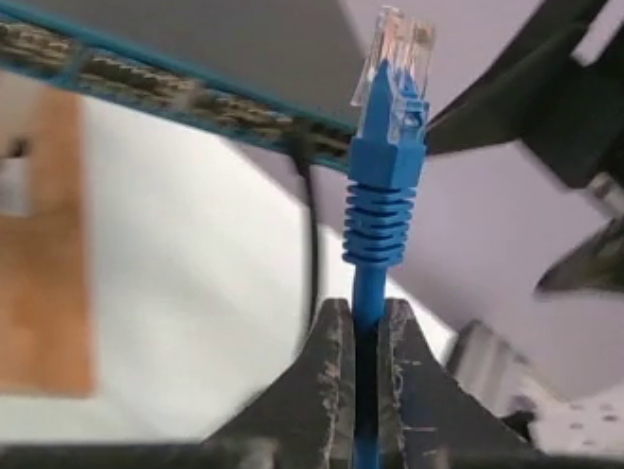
camera to the spot at pixel (592, 69) distance pls
Answer:
29.8 centimeters
camera to the spot at pixel (587, 426) distance pls
Answer:
59.7 centimeters
camera to the spot at pixel (375, 290) distance pls
Answer:
13.3 centimeters
camera to the spot at pixel (197, 364) distance pls
Answer:
69.4 centimeters
camera to the spot at pixel (182, 352) distance pls
Answer:
69.3 centimeters
camera to the spot at pixel (600, 99) distance pls
Answer:
29.5 centimeters
Can you tell how far the spot at pixel (14, 40) is from the camera?
Answer:
39.1 centimeters
